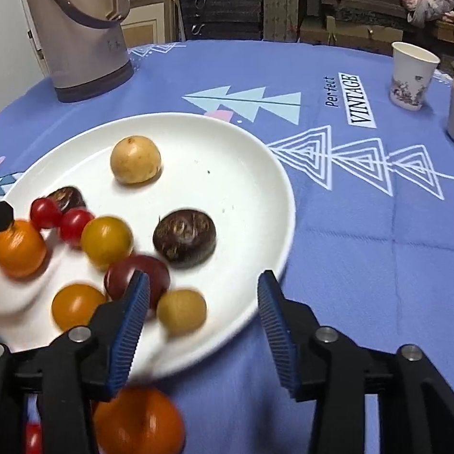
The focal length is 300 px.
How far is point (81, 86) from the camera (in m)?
0.453
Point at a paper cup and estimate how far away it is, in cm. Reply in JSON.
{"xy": [410, 75], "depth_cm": 29.3}
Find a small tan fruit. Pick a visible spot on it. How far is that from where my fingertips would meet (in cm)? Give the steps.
Where the fingertips would meet: pixel (204, 286), depth ≈ 12.9 cm
Small tan fruit: pixel (181, 311), depth ≈ 15.2 cm
Ahead = object depth − fingertip depth = 15.2 − 12.9 = 2.3 cm
Right of the fingertips ≈ -1.2 cm
Down from the fingertips ≈ 2.1 cm
Total distance = √(ahead² + right² + down²) = √(2.3² + (-1.2)² + 2.1²) = 3.3 cm
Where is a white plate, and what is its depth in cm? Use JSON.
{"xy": [254, 187], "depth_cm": 23.4}
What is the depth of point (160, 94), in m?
0.415
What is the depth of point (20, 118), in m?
0.459
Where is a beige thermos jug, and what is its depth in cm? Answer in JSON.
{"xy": [77, 0], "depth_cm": 34.8}
